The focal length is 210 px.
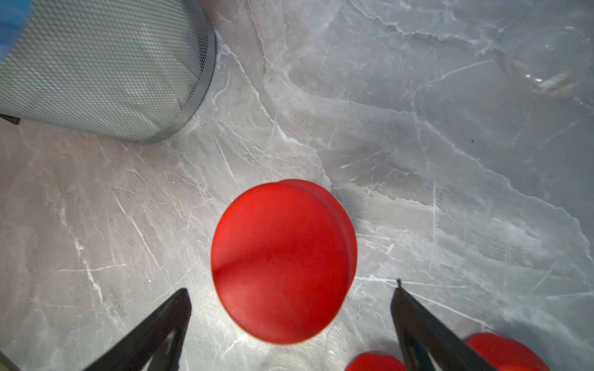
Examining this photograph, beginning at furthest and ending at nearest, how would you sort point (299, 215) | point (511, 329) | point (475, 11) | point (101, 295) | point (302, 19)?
point (101, 295) → point (302, 19) → point (475, 11) → point (511, 329) → point (299, 215)

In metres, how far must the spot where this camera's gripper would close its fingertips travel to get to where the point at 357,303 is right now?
0.137

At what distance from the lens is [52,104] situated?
0.182 metres

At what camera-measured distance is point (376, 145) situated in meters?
0.211

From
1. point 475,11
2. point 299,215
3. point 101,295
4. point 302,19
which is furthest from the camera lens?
point 101,295

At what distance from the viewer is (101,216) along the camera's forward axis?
0.304m

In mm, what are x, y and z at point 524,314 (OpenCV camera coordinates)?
(187, 100, 167)

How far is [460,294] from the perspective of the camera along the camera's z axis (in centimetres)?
17.9

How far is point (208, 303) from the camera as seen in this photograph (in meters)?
0.244

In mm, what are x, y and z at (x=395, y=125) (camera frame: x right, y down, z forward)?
(104, -51, 208)

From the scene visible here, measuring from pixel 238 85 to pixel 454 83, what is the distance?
23.1 cm

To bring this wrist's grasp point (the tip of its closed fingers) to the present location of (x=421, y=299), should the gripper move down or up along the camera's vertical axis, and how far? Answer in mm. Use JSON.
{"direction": "down", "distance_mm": 48}

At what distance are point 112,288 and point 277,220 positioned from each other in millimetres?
329

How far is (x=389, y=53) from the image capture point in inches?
8.52

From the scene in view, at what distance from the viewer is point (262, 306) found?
0.090 meters

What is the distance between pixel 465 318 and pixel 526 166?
0.431 ft

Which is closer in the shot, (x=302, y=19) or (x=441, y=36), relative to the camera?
(x=441, y=36)

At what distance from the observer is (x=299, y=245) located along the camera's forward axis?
88 millimetres

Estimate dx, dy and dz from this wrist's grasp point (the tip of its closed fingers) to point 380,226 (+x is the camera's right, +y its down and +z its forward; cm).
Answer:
(8.6, -1.0, 10.7)

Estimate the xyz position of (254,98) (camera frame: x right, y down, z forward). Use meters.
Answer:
(-0.045, -0.094, 0.255)

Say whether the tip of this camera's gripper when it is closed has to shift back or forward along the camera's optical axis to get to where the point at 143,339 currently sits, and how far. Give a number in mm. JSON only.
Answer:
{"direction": "back", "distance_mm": 28}

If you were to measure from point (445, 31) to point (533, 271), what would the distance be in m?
0.213

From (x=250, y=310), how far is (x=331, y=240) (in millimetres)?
46

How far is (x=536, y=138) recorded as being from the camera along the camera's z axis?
176mm

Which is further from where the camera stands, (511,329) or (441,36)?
(441,36)

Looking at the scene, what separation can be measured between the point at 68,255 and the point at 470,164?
1.733ft

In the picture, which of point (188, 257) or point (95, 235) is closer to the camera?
point (188, 257)
